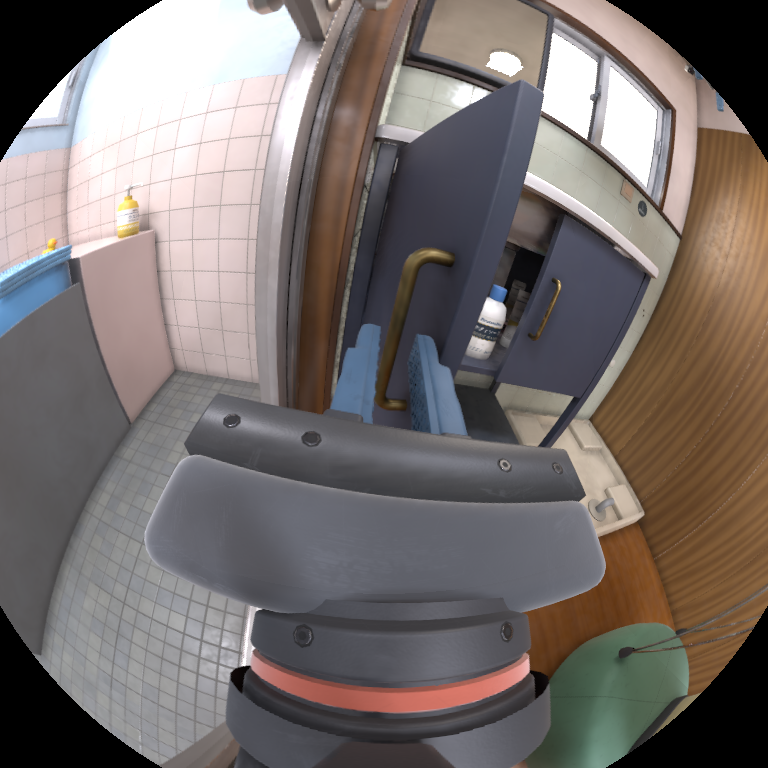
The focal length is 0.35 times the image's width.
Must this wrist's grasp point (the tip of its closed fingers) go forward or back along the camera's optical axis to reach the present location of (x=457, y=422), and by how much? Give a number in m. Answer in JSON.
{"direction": "back", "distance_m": 0.057}

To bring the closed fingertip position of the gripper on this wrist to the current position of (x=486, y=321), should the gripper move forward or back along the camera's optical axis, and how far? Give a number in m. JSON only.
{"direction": "forward", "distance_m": 0.322}

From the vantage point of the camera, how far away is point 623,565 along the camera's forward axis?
1.781 feet

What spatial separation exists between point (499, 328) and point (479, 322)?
0.147 ft

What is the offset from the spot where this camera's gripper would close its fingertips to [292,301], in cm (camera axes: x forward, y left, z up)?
(18.6, 13.0, 9.0)

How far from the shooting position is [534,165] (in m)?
0.518

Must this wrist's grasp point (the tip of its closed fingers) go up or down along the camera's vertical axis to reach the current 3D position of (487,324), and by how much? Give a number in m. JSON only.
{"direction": "up", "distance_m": 0.091}

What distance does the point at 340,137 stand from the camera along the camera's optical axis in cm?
23.0

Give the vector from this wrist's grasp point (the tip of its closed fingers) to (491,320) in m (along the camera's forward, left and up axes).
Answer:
(0.319, -0.198, 0.098)

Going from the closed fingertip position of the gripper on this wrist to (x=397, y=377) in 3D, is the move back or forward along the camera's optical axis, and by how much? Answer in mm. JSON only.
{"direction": "forward", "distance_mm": 73}

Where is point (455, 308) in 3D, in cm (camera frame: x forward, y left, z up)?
(13.3, -3.8, 4.0)

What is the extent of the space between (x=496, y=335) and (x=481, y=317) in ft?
0.172

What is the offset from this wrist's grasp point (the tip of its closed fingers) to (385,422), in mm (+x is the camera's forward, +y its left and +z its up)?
(101, 5, -59)

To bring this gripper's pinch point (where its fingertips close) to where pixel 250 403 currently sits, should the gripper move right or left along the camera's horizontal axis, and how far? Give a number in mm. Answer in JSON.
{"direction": "left", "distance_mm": 41}

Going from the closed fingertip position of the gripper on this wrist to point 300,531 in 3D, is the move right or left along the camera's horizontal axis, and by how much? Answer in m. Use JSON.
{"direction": "left", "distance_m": 0.021}

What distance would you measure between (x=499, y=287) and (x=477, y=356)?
147 millimetres

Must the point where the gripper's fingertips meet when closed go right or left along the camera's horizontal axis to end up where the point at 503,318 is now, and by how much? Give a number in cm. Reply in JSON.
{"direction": "right", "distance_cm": 22.5}

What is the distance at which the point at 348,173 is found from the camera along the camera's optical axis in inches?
10.33

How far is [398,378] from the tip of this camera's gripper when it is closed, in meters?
0.073

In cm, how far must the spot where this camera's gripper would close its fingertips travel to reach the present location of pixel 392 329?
1.1
